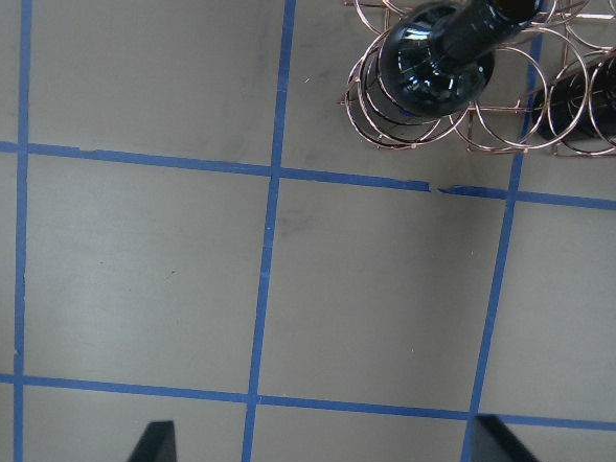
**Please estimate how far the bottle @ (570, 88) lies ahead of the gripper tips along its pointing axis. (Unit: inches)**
9.6 in

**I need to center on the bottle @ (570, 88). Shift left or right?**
right

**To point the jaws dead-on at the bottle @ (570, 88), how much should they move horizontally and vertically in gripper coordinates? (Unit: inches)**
8.6 in right and 6.6 in up

